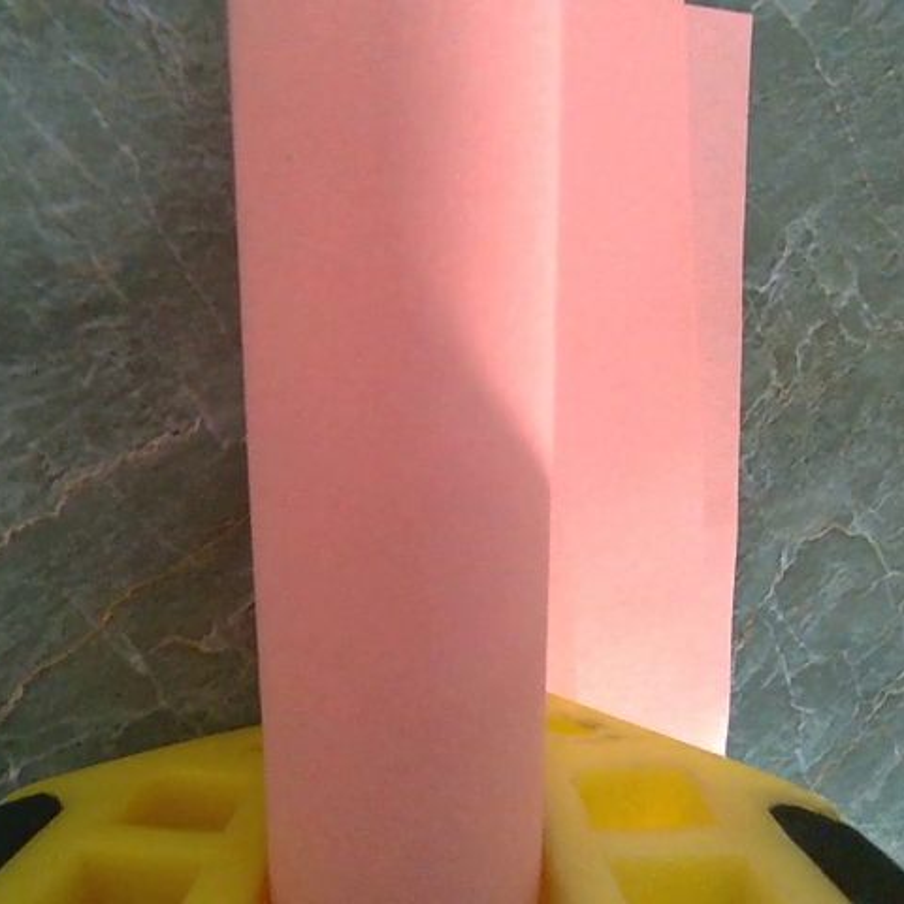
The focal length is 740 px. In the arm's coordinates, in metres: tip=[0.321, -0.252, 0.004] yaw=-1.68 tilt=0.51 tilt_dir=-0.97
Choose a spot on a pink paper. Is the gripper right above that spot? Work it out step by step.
Pink paper: at (396, 123)
Spot straight below the gripper: (399, 727)
Error right in the image ≈ -0.015 m
Error up in the image ≈ 0.061 m
Image right, in the arm's axes = (cos(yaw), sin(yaw)) = (cos(-1.68), sin(-1.68)) = (-0.109, -0.994)
Image up, in the arm's axes = (-sin(yaw), cos(yaw)) = (0.994, -0.109)
Move = error right × image right + error up × image up = -0.015 × (-0.109, -0.994) + 0.061 × (0.994, -0.109) = (0.062, 0.008) m
Target = tip + move = (0.321, -0.252) + (0.062, 0.008) = (0.383, -0.244) m
Length of the move = √(0.062² + 0.008²) = 0.063 m
Lined up (within 0.02 m)? 0.063 ≥ 0.02, so no
